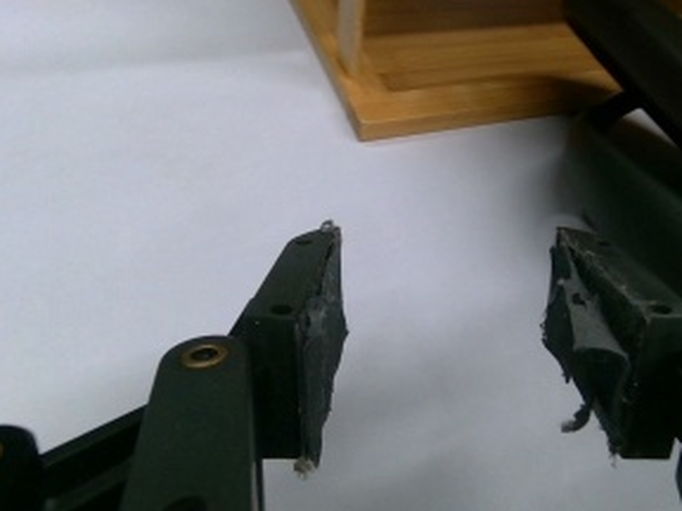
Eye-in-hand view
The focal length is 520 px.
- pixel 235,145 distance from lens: 0.223 meters
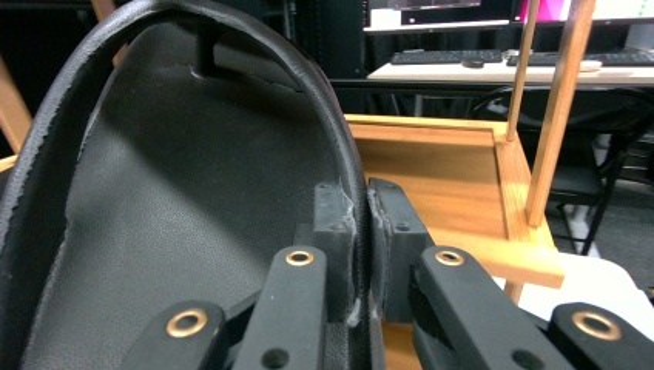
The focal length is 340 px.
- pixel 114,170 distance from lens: 0.162 meters
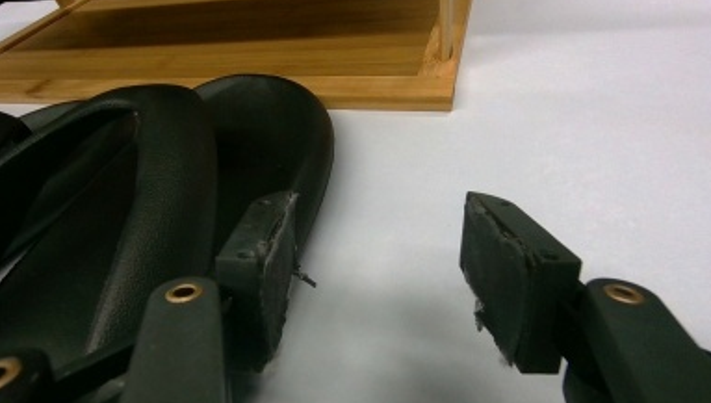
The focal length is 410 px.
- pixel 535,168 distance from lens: 0.175 meters
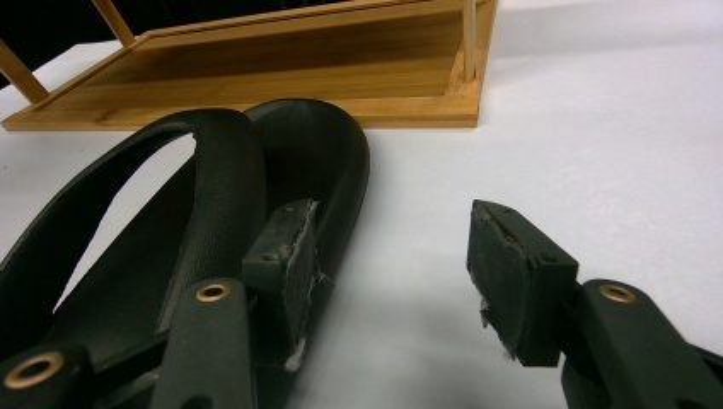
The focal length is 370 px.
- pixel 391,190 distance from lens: 0.189 meters
